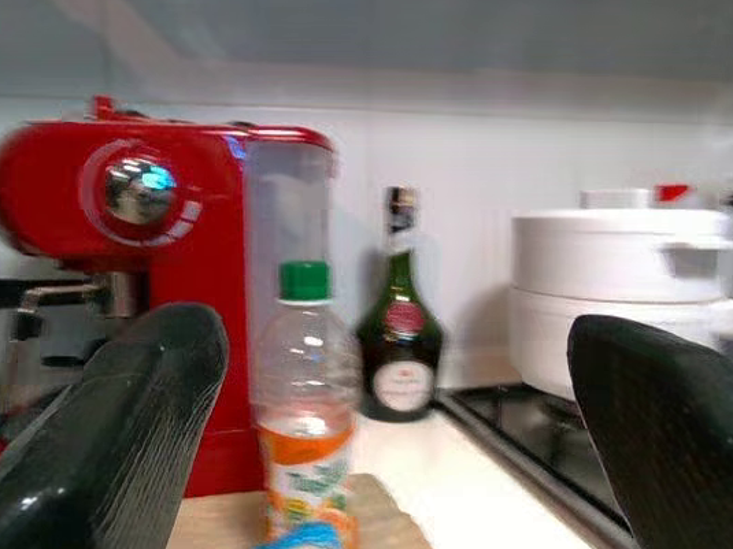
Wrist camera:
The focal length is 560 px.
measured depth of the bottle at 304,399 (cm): 28.7
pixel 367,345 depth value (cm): 56.9
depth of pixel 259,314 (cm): 41.3
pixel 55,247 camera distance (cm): 36.4
